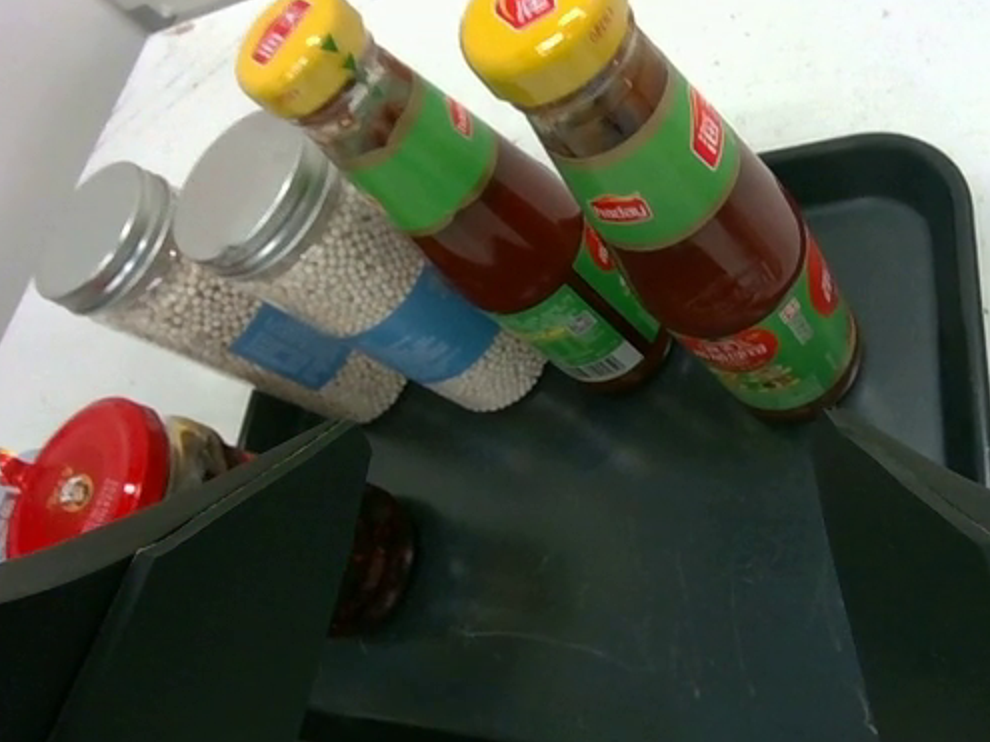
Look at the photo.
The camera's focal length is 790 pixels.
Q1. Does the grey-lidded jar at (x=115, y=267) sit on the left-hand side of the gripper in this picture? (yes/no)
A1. yes

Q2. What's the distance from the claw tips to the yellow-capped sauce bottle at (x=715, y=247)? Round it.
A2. about 7 cm

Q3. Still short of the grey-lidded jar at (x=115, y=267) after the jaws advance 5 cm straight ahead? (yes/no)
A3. yes

